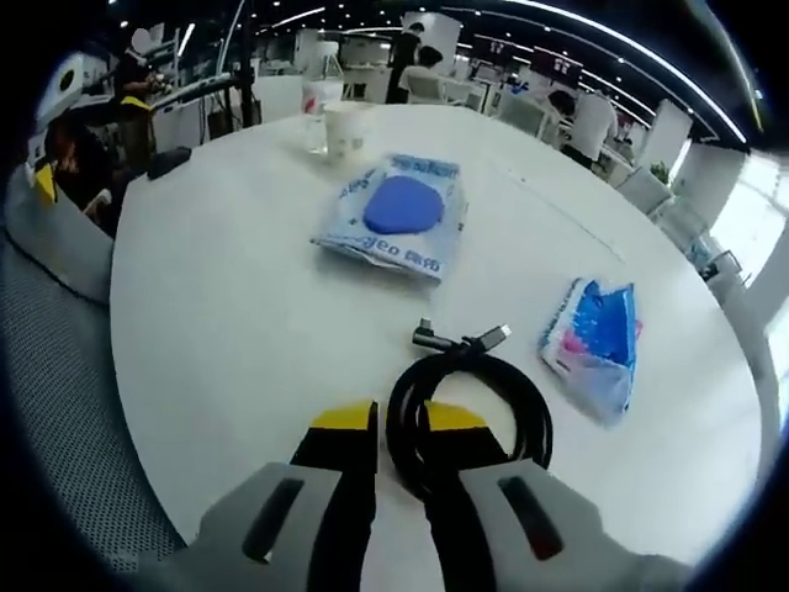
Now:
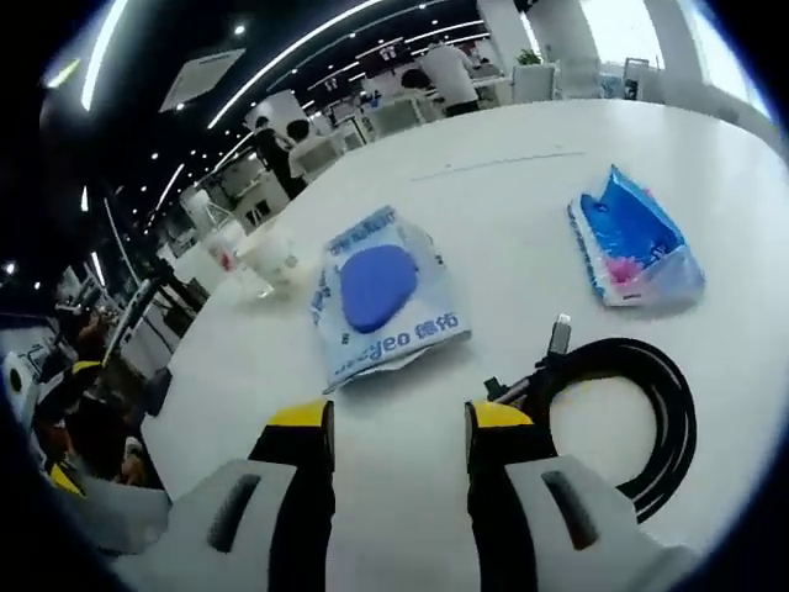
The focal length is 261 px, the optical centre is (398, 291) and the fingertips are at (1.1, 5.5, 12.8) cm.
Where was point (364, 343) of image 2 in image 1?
[365, 233]
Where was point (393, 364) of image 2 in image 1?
[375, 260]
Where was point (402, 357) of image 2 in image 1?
[384, 260]
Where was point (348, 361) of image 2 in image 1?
[345, 235]
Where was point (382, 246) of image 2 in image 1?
[429, 187]
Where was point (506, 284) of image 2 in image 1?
[489, 279]
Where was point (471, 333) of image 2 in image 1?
[440, 285]
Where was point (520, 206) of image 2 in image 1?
[545, 249]
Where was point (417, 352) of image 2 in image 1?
[396, 265]
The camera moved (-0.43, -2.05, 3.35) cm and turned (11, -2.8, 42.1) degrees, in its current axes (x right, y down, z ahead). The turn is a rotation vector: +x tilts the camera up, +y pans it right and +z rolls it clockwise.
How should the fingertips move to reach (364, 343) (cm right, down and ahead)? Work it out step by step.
Match in image 1: (365, 233)
Lens distortion: small
Without the rotation = (365, 233) rotated by (-11, 2.8, -42.1) degrees = (365, 312)
Parallax in y = 312 - 343 = -31 px
Pixels from centre = 312 - 291 = 21 px
Depth = (focal length * move down - pixels from centre * move ahead) / parallax = (261 * (-2.05) - 21 * 3.35) / (-31) = (-535.05 - 70.35) / (-31) = -605.4 / (-31) = 19.5 cm
Right of the camera = (x - centre x) * depth / focal length = (364 - 398) * 19.5 / 261 = -2.5 cm
Down from the camera = (y - centre y) * depth / focal length = (343 - 291) * 19.5 / 261 = 3.9 cm
From the fingertips = (right, down, depth) - fingertips = (-2.5, 3.9, 19.5) - (1.1, 5.5, 12.8) = (-3.6, -1.6, 6.7) cm
Between the fingers? no
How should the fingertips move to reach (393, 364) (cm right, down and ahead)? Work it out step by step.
Match in image 1: (375, 260)
Lens distortion: small
Without the rotation = (375, 260) rotated by (-11, 2.8, -42.1) degrees = (390, 325)
Parallax in y = 325 - 364 = -39 px
Pixels from centre = 325 - 291 = 34 px
Depth = (focal length * move down - pixels from centre * move ahead) / parallax = (261 * (-2.05) - 34 * 3.35) / (-39) = (-535.05 - 113.9) / (-39) = -648.95 / (-39) = 16.6 cm
Right of the camera: about -0.3 cm
Down from the camera: about 4.8 cm
From the fingertips = (right, down, depth) - fingertips = (-0.3, 4.8, 16.6) - (1.1, 5.5, 12.8) = (-1.4, -0.7, 3.8) cm
Between the fingers? no
